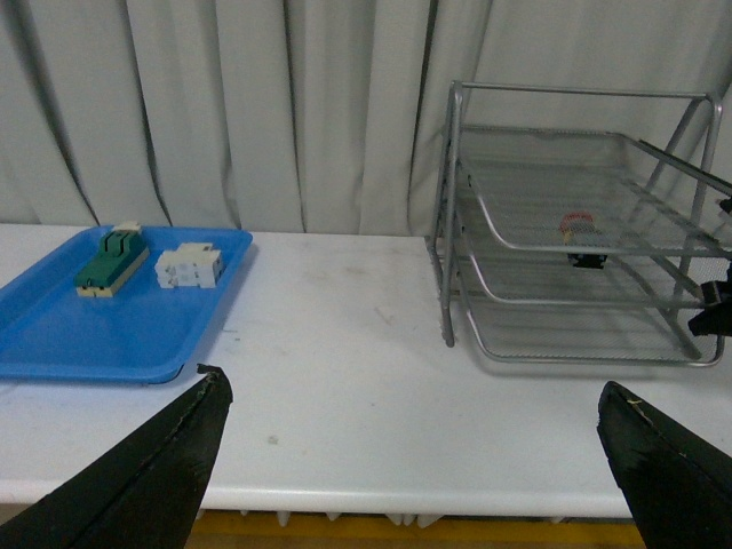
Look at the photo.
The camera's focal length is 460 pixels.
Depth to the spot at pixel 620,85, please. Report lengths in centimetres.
~61.6 cm

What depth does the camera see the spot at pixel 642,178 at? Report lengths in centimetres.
~64.5 cm

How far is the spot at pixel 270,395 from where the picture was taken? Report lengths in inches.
~17.8 in

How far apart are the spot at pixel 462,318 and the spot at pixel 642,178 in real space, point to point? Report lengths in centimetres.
~34.4 cm

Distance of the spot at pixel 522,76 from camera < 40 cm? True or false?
false

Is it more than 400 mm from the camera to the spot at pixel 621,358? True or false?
true

